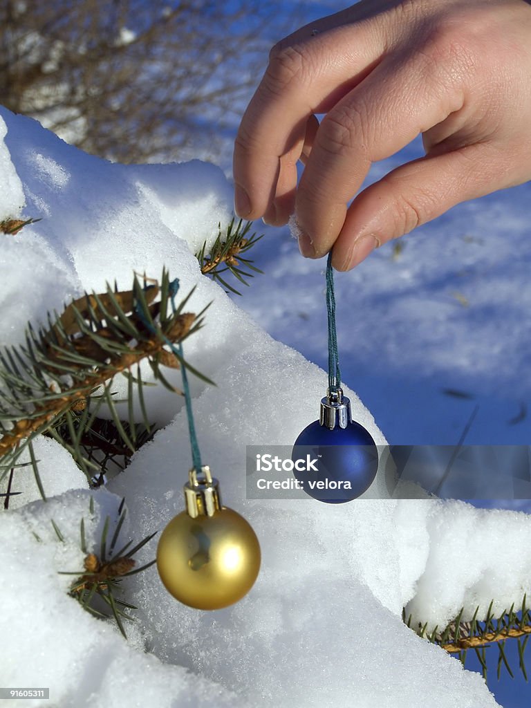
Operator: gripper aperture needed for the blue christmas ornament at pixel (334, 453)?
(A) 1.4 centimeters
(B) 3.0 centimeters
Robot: (B) 3.0 centimeters
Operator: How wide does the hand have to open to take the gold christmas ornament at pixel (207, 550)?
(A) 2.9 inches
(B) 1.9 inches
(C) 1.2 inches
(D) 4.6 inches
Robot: (C) 1.2 inches
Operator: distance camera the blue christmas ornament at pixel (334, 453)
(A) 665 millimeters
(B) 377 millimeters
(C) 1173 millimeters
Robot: (B) 377 millimeters
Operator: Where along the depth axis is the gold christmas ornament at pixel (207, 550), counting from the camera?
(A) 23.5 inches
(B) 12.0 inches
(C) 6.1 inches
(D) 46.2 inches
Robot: (B) 12.0 inches
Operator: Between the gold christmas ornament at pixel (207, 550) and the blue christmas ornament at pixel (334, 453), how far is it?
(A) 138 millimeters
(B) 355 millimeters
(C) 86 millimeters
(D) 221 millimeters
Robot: (C) 86 millimeters
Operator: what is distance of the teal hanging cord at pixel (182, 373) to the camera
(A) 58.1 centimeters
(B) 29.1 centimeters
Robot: (B) 29.1 centimeters
